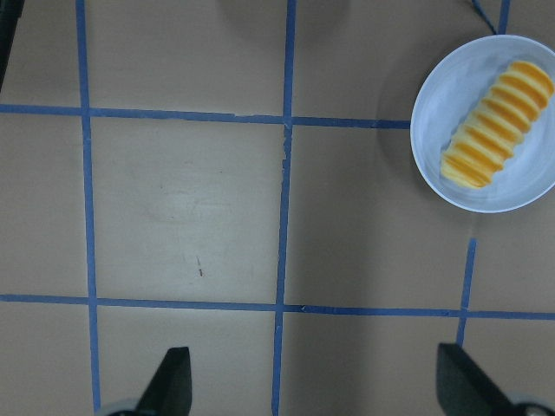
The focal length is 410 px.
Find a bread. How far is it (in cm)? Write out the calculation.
Pixel: (496, 124)
Edge pixels: (474, 108), (519, 144)
Span in pixels = sqrt((519 - 474)**2 + (144 - 108)**2) = 58 px
Real span ~ 6.5 cm
Depth = focal length * real span / span in pixels = 410 * 6.5 / 58 = 45.9 cm
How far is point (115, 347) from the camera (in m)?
0.543
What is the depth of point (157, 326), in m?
0.536
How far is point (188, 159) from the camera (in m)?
0.492
